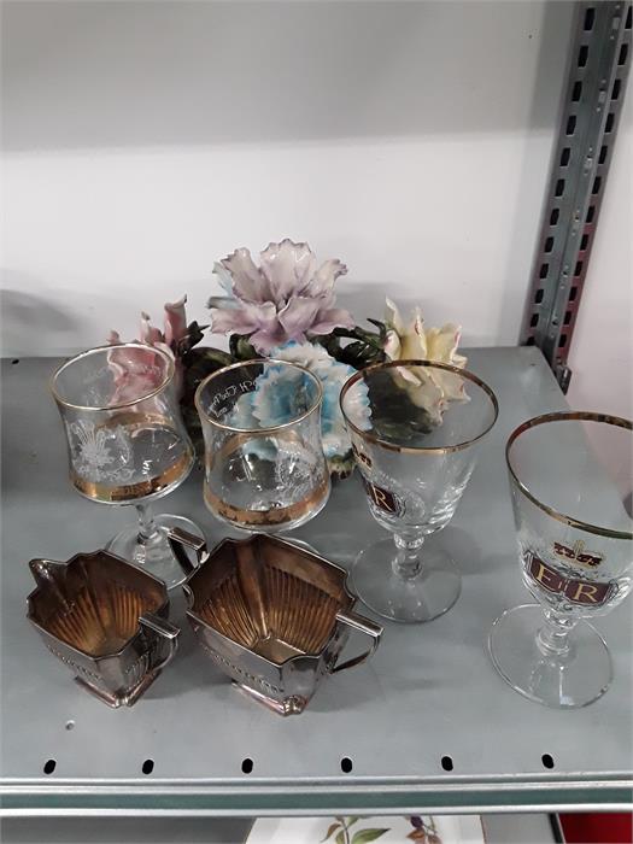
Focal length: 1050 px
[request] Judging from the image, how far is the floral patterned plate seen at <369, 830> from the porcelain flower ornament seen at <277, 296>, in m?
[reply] It comes to 0.344 meters.
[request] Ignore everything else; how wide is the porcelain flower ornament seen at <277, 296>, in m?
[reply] Around 0.077 meters, I'd say.
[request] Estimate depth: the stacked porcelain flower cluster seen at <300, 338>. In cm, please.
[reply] That's 63.9 centimeters.
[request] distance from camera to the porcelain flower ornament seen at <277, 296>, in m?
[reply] 0.653 meters.
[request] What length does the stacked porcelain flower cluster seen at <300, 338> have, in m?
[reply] Best guess, 0.219 meters.
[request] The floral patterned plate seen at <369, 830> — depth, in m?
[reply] It's roughly 0.666 meters from the lens.
